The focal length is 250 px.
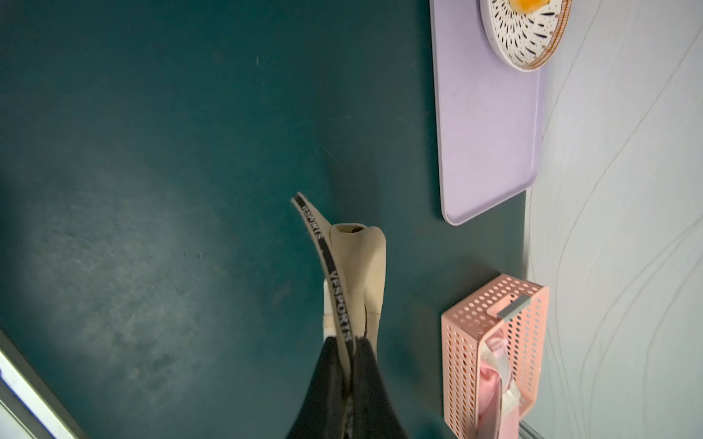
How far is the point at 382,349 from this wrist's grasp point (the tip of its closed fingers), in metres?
0.340

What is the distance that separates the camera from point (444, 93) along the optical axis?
0.343m

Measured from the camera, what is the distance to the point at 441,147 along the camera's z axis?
0.351 metres

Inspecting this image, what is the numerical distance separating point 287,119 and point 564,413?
0.922 metres

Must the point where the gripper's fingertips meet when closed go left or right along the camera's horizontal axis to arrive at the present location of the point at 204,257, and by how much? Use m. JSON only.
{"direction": "left", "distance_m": 0.141}

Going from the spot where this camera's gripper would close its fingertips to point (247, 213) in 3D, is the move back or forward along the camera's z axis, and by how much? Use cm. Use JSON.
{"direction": "forward", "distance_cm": 15.9}

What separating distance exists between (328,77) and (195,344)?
299 millimetres

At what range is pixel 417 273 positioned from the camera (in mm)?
397

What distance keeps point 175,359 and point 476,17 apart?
1.770ft

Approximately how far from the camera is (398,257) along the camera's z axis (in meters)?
0.369

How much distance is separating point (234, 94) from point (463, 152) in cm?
32.8

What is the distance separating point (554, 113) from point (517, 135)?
8.3 cm

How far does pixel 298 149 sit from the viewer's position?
0.873 feet

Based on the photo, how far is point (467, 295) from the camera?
0.480 m

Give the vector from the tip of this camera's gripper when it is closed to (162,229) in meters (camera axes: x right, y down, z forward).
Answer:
(-0.167, -0.036, 0.126)

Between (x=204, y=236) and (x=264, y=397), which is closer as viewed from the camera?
(x=204, y=236)

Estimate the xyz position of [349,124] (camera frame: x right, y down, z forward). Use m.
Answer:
(0.002, -0.097, 0.288)

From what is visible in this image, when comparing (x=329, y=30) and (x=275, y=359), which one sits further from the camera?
(x=275, y=359)

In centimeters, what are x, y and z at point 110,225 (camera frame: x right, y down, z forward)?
(-19.7, 1.0, 20.4)

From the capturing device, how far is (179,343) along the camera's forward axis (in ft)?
0.812

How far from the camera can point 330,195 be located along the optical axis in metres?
0.295

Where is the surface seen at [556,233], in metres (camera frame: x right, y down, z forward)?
(0.436, 0.042, 0.511)

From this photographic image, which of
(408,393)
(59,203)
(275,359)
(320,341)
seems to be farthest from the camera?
(408,393)

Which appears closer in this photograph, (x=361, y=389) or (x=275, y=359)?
(x=361, y=389)

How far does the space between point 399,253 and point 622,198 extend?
0.393 meters

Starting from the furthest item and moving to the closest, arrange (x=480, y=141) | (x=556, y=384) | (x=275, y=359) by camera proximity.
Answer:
1. (x=556, y=384)
2. (x=480, y=141)
3. (x=275, y=359)

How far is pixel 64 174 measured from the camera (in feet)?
0.610
